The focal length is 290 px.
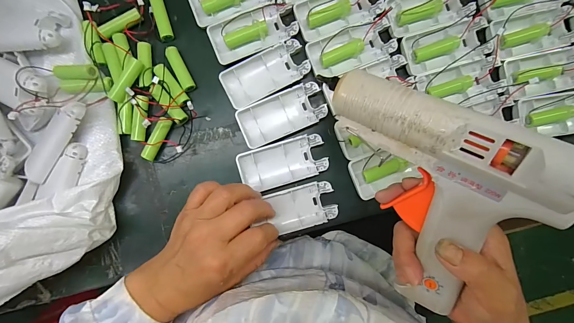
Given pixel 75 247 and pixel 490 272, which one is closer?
pixel 490 272

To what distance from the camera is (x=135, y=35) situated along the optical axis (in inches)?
12.58

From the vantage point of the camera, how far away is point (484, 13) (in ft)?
1.029

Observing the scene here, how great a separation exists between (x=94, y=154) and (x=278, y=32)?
23.9 centimetres

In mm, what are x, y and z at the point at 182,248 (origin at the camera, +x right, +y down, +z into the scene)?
(-94, 78, 260)

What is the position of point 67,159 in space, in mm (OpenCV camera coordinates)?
(-225, -3, 295)

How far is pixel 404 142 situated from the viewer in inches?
8.36

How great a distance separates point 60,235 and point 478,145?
1.150ft

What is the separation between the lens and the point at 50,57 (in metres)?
0.315

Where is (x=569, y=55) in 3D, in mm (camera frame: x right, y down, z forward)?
(305, -115, 312)

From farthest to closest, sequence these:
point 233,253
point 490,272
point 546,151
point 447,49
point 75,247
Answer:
point 447,49 > point 75,247 > point 233,253 > point 490,272 > point 546,151

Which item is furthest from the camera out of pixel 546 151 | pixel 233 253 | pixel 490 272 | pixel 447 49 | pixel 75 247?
pixel 447 49

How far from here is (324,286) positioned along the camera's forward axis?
28.3 centimetres

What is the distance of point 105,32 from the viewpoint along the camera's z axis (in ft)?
1.019

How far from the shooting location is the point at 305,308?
233 mm

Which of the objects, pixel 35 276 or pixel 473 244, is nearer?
pixel 473 244

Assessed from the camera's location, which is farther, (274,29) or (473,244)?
(274,29)

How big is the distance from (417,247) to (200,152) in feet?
0.780

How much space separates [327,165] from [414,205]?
0.335ft

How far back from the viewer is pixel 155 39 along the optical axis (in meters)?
0.326

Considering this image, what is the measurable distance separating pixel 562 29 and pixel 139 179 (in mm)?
491

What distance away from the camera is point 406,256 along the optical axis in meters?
0.239

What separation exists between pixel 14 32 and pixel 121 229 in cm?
25.9
